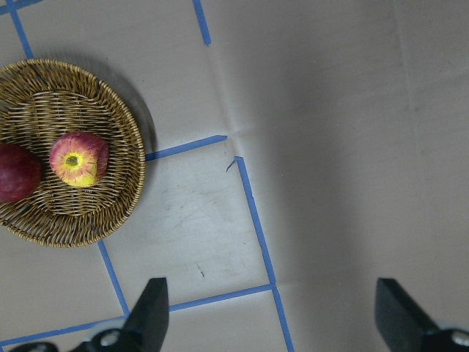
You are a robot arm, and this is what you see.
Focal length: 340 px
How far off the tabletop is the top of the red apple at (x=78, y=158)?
~5.7 cm.
